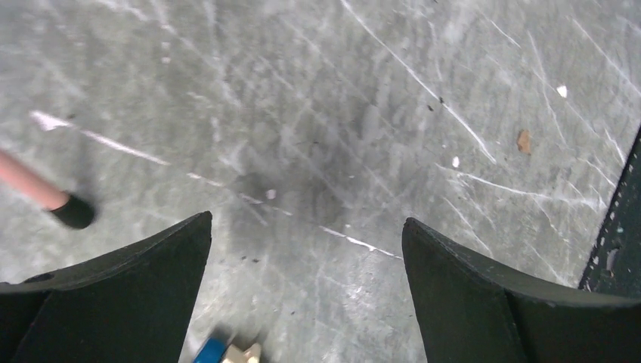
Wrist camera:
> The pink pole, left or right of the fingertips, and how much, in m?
left 0.156 meters
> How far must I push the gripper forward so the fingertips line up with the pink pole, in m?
0.030 meters
